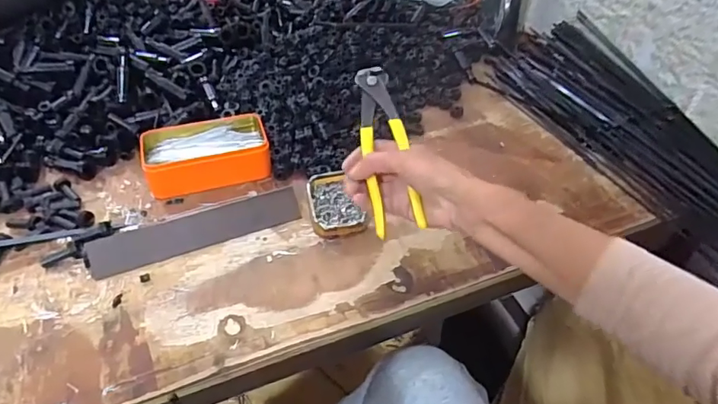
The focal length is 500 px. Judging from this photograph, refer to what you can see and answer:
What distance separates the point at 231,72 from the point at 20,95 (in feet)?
0.857

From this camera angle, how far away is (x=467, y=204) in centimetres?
41.6

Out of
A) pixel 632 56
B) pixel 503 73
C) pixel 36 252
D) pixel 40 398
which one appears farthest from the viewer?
pixel 503 73

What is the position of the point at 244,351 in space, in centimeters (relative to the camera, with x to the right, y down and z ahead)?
(-10.4, 13.5, 45.2)

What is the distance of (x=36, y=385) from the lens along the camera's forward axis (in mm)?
427

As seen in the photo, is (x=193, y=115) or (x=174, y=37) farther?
(x=174, y=37)

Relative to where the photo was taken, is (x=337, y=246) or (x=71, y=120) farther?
(x=71, y=120)

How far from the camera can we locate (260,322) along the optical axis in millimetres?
472

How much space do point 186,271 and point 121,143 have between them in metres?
0.208

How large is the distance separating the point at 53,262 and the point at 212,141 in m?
0.216

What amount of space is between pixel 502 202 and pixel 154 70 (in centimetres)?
49.2

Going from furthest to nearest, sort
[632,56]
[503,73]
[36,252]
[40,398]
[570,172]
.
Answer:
[503,73] > [632,56] > [570,172] > [36,252] > [40,398]

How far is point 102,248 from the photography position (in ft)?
1.681

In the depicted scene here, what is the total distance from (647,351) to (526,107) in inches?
16.82

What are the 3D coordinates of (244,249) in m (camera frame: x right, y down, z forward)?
(-0.122, 0.050, 0.535)

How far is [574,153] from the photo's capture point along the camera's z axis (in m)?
0.642

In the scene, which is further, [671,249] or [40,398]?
[671,249]

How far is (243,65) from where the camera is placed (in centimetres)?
70.8

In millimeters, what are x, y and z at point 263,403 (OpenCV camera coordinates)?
(-215, 456, 1133)

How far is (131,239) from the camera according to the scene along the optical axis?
1.711 ft

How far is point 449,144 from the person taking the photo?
2.178 feet

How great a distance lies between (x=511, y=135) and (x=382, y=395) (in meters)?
0.374

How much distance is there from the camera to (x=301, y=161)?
61.6 cm
